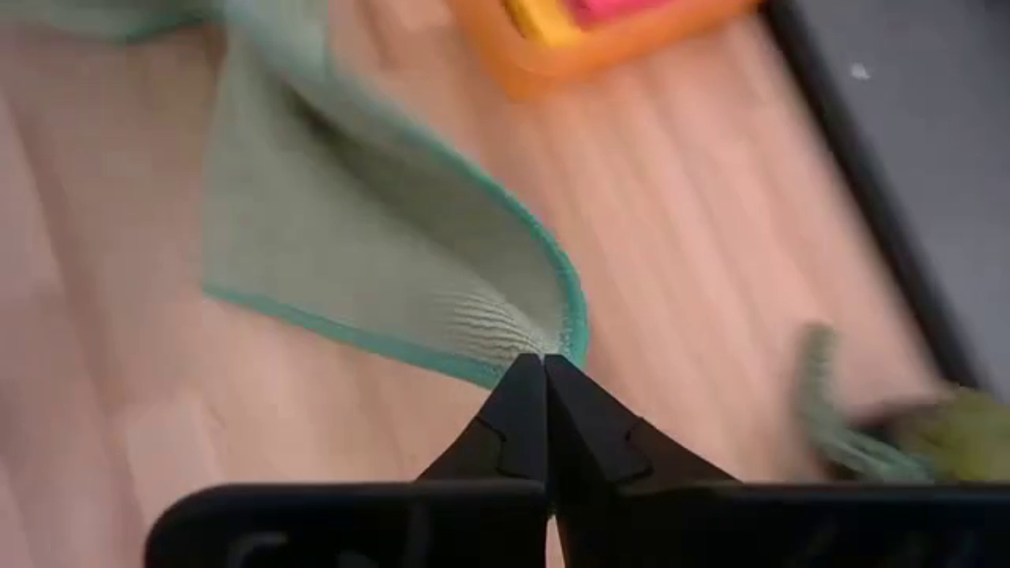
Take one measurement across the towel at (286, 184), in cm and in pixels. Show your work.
True size ≈ 15.0 cm
Edges: (204, 264), (380, 96)
Size in the image = √((380 − 204)² + (264 − 96)²) = 243 px
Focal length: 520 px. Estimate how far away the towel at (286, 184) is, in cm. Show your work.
Distance = focal length × true size ÷ size in the image = 520 × 15.0 ÷ 243 = 32.1 cm
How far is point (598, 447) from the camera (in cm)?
6.8
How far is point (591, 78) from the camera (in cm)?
37.6
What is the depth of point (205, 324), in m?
0.291
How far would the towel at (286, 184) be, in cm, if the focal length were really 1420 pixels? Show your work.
Distance = focal length × true size ÷ size in the image = 1420 × 15.0 ÷ 243 = 87.7 cm
